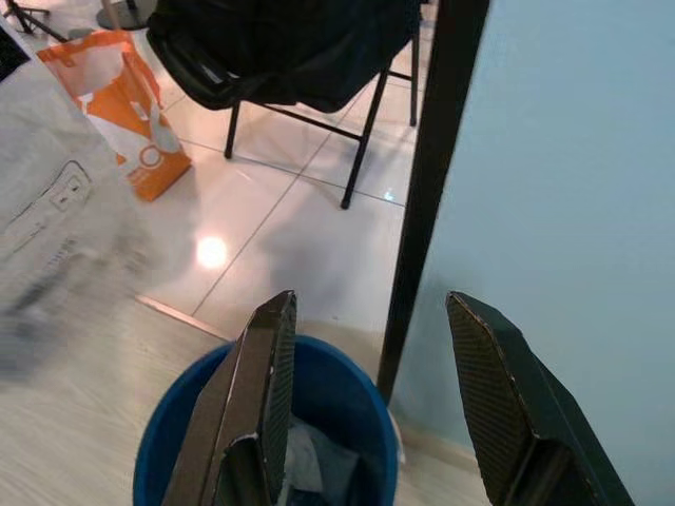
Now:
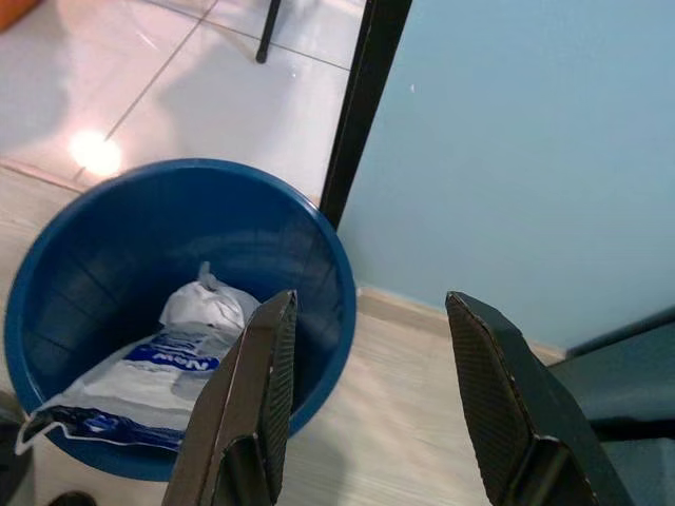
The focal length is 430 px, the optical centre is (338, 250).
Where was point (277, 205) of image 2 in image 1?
[340, 371]
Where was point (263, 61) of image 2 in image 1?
[346, 208]
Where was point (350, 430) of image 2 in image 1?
out of view
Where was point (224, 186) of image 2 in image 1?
[298, 353]
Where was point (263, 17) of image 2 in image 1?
[349, 168]
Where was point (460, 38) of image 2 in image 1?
[466, 282]
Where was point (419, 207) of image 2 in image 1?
hidden
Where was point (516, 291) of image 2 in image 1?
hidden
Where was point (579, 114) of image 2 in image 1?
[578, 337]
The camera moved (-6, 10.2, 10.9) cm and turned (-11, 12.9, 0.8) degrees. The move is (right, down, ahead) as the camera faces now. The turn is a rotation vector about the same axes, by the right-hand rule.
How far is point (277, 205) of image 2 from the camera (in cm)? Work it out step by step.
Match in image 1: (340, 371)
Lens distortion: small
Without the rotation = (340, 371) rotated by (11, -12.9, -0.8) degrees = (244, 288)
Shift in y = 288 - 205 = 83 px
Pixels from centre = 288 - 250 = 38 px
Depth = (focal length * move down - pixels from centre * move ahead) / shift = (430 * 10.2 - 38 * 10.9) / 83 = (4386 - 414.2) / 83 = 3971.8 / 83 = 47.9 cm
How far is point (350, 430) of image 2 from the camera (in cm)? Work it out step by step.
Match in image 1: out of view, so can't triangulate
Estimated depth: about 64.2 cm
